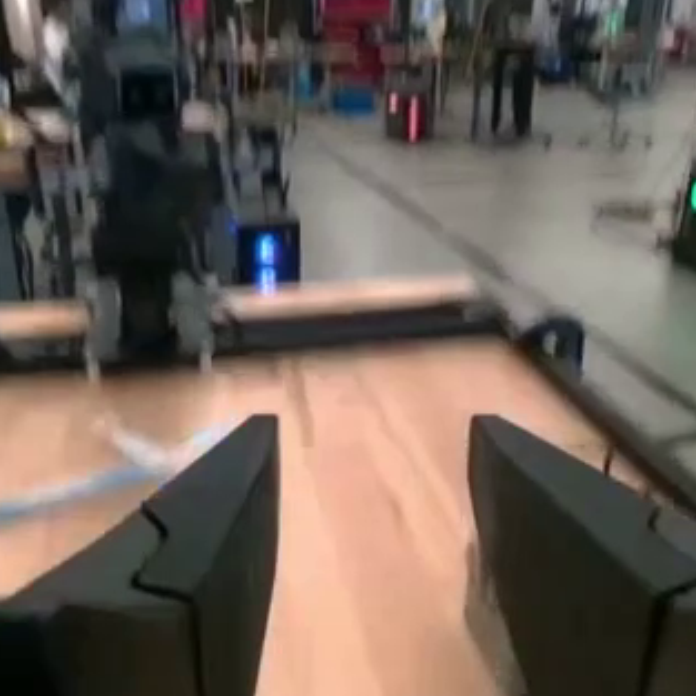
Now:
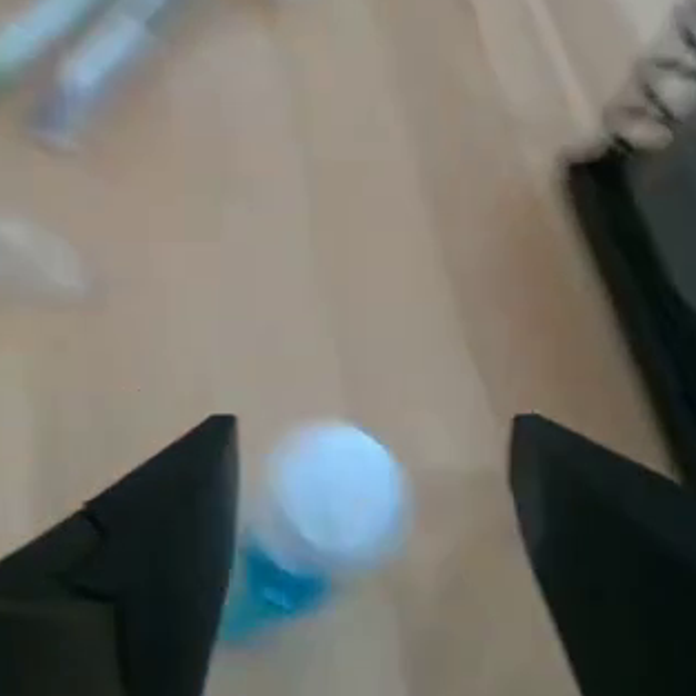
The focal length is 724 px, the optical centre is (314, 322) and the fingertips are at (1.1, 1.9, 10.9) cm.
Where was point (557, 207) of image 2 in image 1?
[466, 638]
